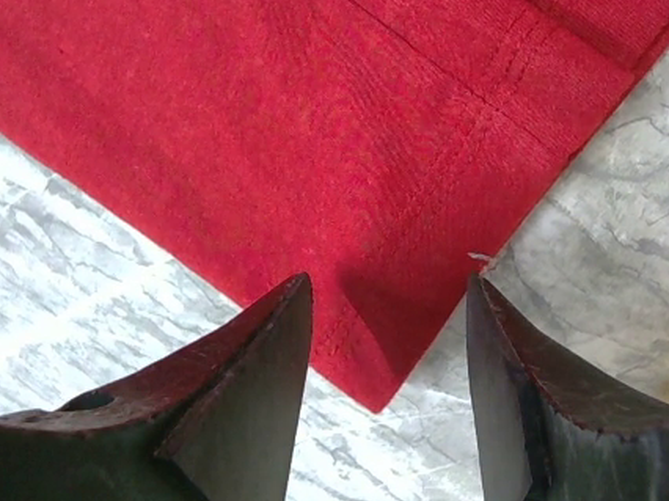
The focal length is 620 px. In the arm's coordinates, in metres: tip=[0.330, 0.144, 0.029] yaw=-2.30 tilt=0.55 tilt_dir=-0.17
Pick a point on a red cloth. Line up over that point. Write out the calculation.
Red cloth: pixel (324, 58)
Going straight down, the gripper lands at: (404, 263)
Offset right in the picture ~ -0.019 m
Offset up in the picture ~ 0.051 m
Picture right, in the arm's axes = (cos(yaw), sin(yaw)) = (cos(-2.30), sin(-2.30)) = (-0.666, -0.746)
Picture up, in the arm's axes = (-sin(yaw), cos(yaw)) = (0.746, -0.666)
Move = offset right * picture right + offset up * picture up = -0.019 * (-0.666, -0.746) + 0.051 * (0.746, -0.666) = (0.051, -0.020) m
Target = tip + move = (0.330, 0.144) + (0.051, -0.020) = (0.381, 0.124) m
Length of the move = sqrt(0.051**2 + (-0.020)**2) = 0.055 m
Already lined up (within 0.02 m)? 0.055 >= 0.02, so no
